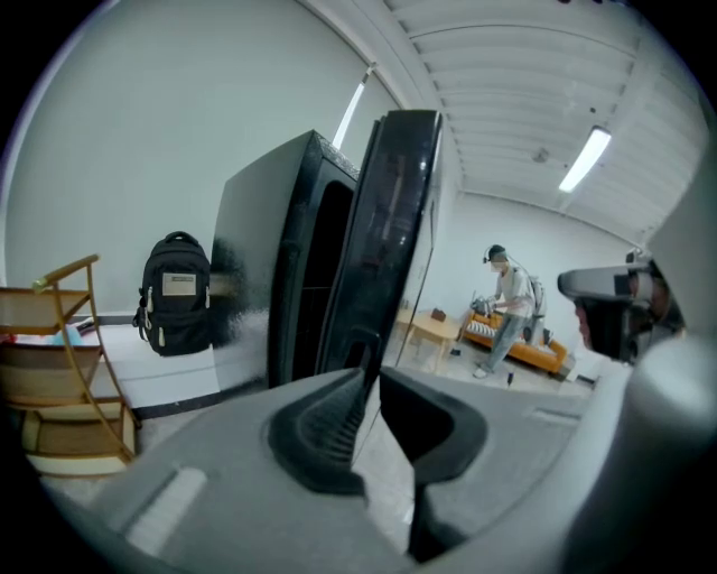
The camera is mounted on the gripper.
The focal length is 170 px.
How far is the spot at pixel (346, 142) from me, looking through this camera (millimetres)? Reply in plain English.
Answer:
In camera coordinates, the spot at pixel (346, 142) has a depth of 1018 mm.
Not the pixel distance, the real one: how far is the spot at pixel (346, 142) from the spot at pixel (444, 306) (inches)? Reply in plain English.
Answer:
The 3D distance between the spot at pixel (346, 142) and the spot at pixel (444, 306) comes to 122.5 in.
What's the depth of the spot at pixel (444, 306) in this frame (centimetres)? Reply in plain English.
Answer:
Looking through the camera, the spot at pixel (444, 306) is about 317.6 cm away.
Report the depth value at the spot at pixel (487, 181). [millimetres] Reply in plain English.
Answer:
Measured from the camera, the spot at pixel (487, 181) is 2424 mm away.
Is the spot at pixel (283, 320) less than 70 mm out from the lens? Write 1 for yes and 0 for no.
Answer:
0
